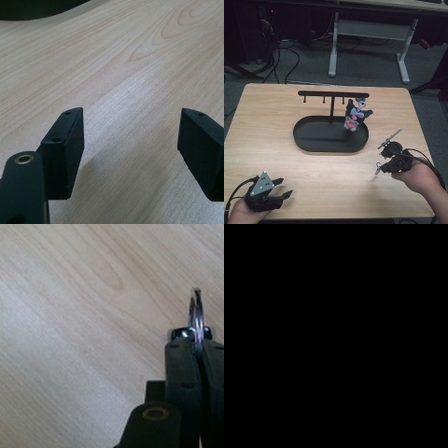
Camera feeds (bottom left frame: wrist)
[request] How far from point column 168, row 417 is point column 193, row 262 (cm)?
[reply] 11.7 centimeters
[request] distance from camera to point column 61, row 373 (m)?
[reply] 0.184 meters
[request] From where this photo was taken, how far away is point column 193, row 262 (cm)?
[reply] 16.7 centimeters
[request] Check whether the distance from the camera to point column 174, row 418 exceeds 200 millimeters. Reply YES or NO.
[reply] NO
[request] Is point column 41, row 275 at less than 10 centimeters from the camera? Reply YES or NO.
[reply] NO
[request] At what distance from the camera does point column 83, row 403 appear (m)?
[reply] 0.181 meters
